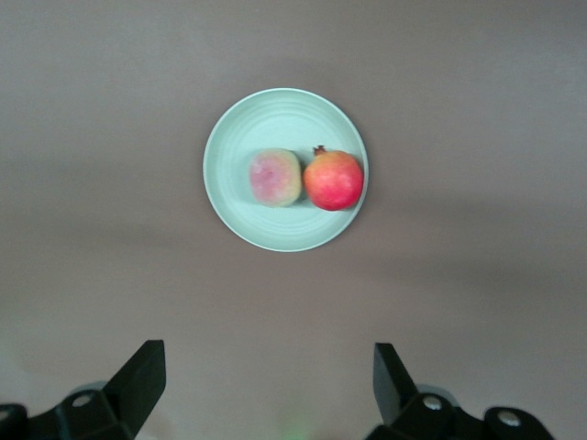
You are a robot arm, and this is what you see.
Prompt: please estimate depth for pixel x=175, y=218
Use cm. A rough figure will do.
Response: 55

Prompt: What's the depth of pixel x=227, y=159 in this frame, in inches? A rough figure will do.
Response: 20

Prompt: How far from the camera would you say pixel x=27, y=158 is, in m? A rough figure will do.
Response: 0.54

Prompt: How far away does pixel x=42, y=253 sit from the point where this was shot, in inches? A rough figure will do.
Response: 23

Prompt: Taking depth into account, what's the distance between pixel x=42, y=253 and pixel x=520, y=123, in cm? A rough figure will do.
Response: 75

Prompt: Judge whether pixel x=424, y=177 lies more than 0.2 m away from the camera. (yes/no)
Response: Yes.

